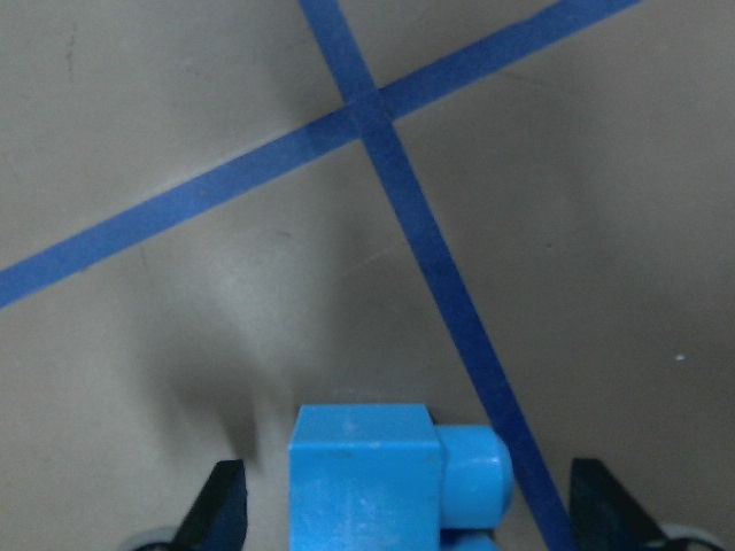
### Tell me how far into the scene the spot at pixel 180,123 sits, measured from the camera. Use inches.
6.1 inches

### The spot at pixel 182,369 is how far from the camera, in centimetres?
16.0 centimetres

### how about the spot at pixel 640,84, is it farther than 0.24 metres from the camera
no

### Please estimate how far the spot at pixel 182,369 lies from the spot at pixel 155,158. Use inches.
2.5 inches

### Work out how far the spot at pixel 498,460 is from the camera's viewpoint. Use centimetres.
13.8 centimetres

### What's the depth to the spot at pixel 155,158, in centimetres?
15.5 centimetres

